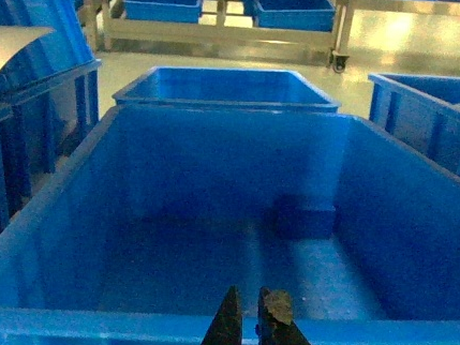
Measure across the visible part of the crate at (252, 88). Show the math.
True size ≈ 32.2 cm
Endpoints: (128, 85), (323, 91)
Size in pixels = √((323 - 128)² + (91 - 85)²) = 195 px
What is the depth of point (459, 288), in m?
0.330
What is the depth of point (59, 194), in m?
0.288
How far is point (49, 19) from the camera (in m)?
0.757
